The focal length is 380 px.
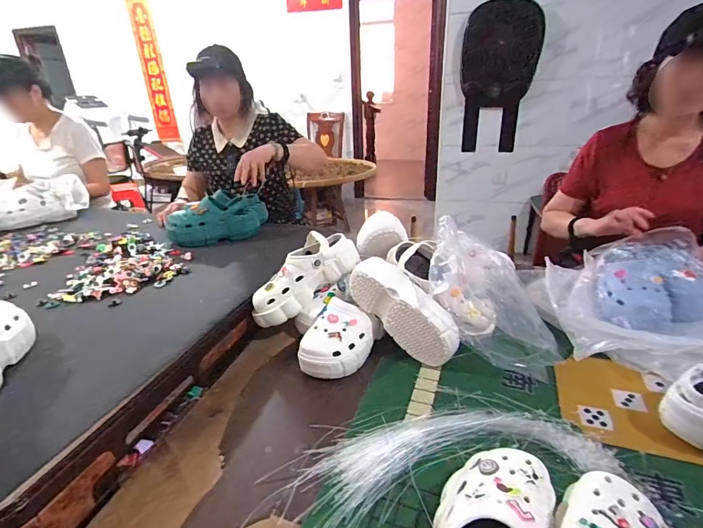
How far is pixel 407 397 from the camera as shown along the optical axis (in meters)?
0.68

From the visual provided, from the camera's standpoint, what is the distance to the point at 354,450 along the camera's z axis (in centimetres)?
57.4

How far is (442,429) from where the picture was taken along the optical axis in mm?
602

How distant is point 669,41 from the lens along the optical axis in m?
0.89

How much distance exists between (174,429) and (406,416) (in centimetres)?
39.6

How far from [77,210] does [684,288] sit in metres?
1.84

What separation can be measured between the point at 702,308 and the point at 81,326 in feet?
4.03

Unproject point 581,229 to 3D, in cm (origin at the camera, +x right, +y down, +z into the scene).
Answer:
(69.0, -10.4, 114.0)

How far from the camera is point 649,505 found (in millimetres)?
415

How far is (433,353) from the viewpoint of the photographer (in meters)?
0.72

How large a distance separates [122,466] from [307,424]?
0.29m

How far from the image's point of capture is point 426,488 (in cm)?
52.4

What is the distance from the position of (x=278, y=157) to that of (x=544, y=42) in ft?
5.82

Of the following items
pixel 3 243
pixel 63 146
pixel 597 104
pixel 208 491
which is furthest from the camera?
pixel 597 104

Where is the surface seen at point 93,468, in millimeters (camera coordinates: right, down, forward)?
(-356, 281, 525)

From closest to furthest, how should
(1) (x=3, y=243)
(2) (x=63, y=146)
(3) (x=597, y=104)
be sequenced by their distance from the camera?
(1) (x=3, y=243) < (2) (x=63, y=146) < (3) (x=597, y=104)

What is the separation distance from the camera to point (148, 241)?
1.09m

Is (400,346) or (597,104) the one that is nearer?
(400,346)

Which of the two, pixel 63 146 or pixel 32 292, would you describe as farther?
pixel 63 146

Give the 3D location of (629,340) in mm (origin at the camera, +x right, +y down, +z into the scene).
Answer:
(537, 148, 735)

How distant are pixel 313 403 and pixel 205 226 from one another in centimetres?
64.2

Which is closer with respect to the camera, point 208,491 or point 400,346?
point 208,491

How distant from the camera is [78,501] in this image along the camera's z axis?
0.51 meters
